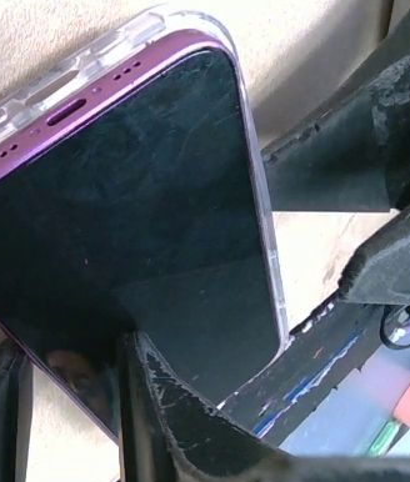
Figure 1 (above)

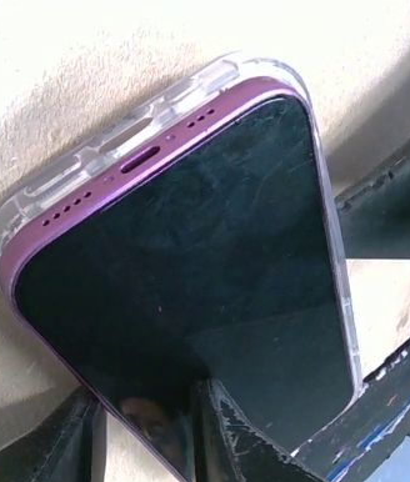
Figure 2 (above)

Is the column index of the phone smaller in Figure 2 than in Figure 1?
No.

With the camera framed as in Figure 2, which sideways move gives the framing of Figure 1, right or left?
Right.

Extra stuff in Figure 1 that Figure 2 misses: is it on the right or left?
Right.

